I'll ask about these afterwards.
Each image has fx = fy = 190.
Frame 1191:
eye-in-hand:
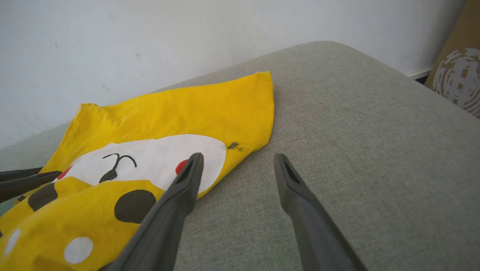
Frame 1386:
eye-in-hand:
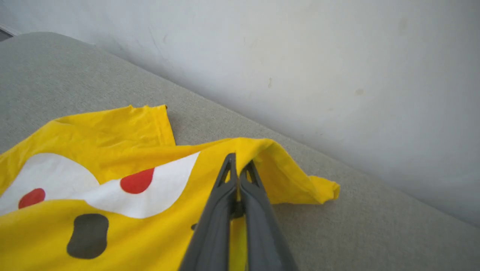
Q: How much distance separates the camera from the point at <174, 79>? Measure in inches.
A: 17.6
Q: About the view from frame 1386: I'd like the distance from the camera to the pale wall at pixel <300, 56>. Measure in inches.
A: 9.8
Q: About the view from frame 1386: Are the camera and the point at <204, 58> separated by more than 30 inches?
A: no
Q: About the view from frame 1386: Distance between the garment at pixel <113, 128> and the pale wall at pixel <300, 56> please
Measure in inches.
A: 9.9
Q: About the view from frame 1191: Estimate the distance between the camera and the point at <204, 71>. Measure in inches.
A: 20.0
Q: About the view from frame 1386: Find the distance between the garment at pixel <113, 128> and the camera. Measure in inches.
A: 8.4
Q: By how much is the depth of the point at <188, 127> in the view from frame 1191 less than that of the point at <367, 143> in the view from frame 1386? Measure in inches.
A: 2.6
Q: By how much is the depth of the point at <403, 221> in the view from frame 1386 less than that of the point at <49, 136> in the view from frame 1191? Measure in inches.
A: 5.8
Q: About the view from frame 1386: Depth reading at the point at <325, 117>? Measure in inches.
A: 11.9
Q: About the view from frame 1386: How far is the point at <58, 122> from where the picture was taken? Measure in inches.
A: 7.7
